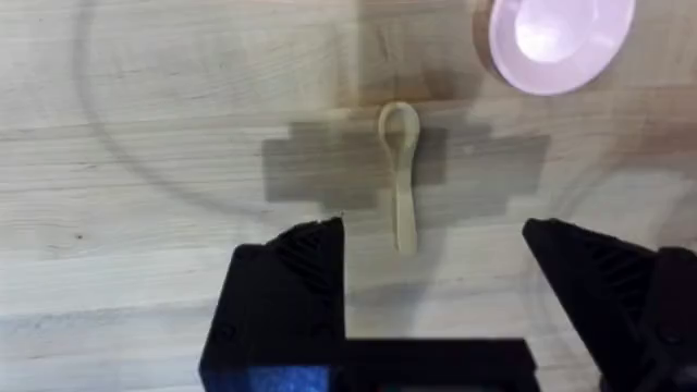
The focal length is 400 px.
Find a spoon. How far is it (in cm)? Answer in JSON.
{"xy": [400, 152], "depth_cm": 25.0}
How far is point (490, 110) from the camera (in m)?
0.25
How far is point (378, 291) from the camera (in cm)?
30.5
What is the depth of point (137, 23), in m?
0.21
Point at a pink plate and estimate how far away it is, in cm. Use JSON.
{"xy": [555, 37], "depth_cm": 22.5}
